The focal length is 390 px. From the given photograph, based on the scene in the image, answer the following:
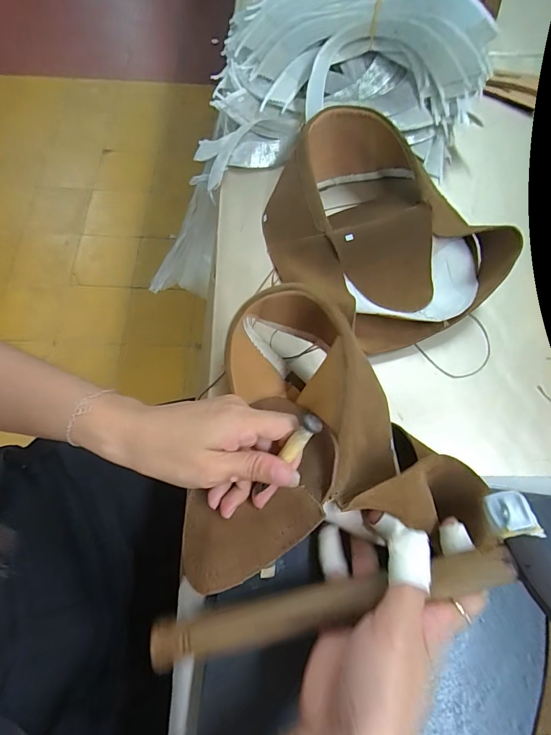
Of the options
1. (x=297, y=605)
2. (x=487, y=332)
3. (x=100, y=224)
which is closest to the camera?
(x=297, y=605)

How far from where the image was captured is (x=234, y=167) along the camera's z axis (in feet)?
1.504

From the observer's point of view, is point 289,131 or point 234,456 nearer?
point 234,456

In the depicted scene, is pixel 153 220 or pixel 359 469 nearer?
pixel 359 469

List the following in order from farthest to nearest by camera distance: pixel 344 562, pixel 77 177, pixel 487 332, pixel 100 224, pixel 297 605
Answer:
1. pixel 77 177
2. pixel 100 224
3. pixel 487 332
4. pixel 344 562
5. pixel 297 605

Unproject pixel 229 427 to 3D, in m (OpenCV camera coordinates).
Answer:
(-0.029, 0.038, 0.248)

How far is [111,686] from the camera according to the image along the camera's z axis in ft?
1.192

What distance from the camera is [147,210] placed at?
4.417ft

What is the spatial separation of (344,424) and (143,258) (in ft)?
3.829

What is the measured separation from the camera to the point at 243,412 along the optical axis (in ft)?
0.838

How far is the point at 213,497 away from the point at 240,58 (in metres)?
0.515

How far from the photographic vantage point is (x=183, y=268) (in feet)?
2.206

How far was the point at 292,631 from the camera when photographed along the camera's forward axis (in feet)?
0.785

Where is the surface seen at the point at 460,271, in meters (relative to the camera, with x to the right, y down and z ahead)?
(0.193, -0.100, 0.406)

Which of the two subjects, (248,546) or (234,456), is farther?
(248,546)

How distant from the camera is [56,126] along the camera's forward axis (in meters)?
1.437

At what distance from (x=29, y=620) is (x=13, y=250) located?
1.388m

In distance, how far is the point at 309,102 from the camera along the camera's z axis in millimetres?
444

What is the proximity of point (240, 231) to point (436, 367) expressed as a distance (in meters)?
0.249

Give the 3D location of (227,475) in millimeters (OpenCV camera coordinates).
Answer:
(-31, 69, 250)

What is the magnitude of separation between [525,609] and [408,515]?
11.9 centimetres

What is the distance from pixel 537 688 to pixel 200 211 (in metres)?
0.647

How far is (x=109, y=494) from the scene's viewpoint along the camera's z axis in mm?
465
